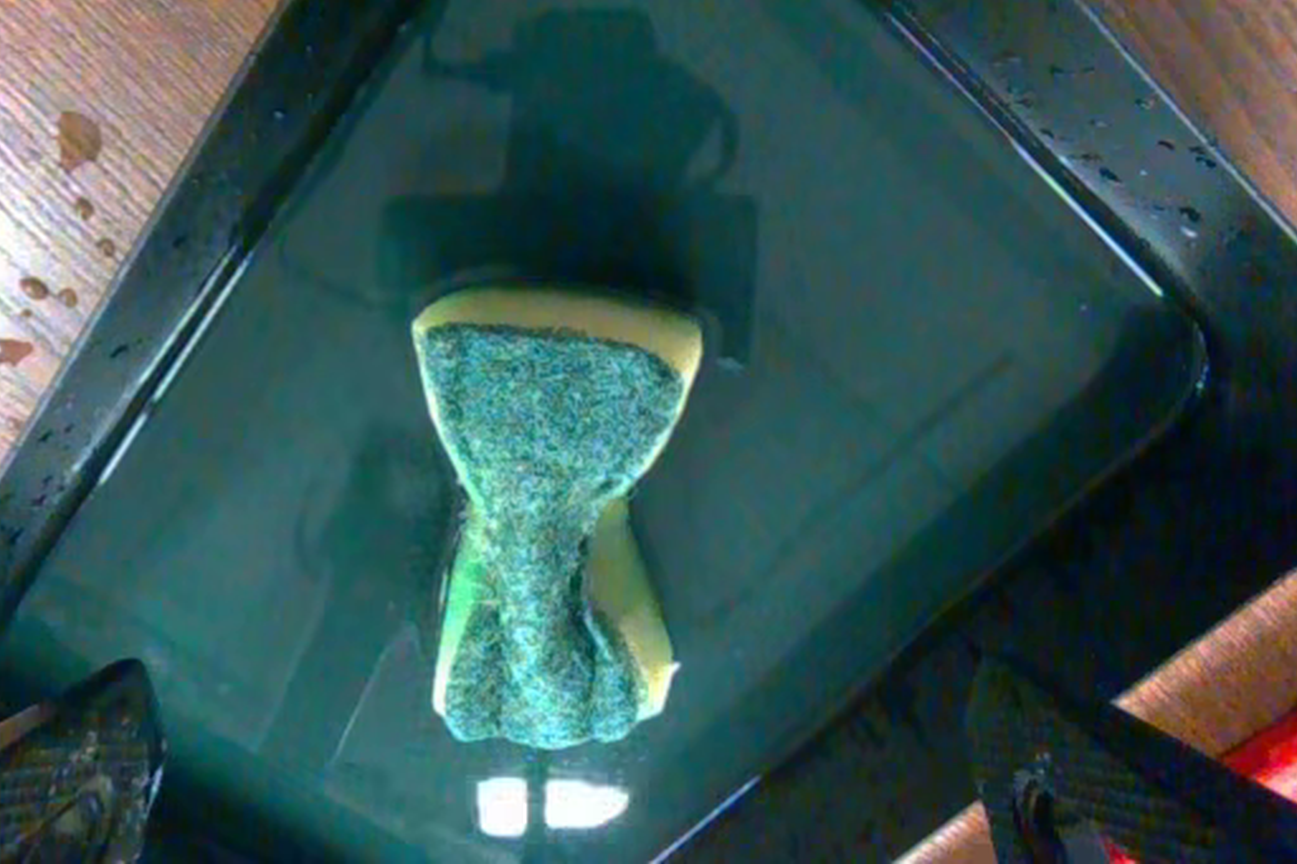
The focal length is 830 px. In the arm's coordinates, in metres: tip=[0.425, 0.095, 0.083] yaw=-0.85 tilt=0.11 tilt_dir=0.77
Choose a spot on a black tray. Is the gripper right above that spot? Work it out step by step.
Black tray: pixel (948, 333)
Spot straight below the gripper: (570, 479)
Offset right in the picture ≈ 0.079 m
Offset up in the picture ≈ 0.021 m
Picture right, in the arm's axes = (cos(yaw), sin(yaw)) = (cos(-0.85), sin(-0.85)) = (0.660, -0.751)
Picture up, in the arm's axes = (-sin(yaw), cos(yaw)) = (0.751, 0.660)
Move = offset right * picture right + offset up * picture up = 0.079 * (0.660, -0.751) + 0.021 * (0.751, 0.660) = (0.068, -0.045) m
Target = tip + move = (0.425, 0.095) + (0.068, -0.045) = (0.493, 0.050) m
Length of the move = sqrt(0.068^2 + (-0.045)^2) = 0.082 m
Lined up (within 0.02 m)? 0.082 >= 0.02, so no
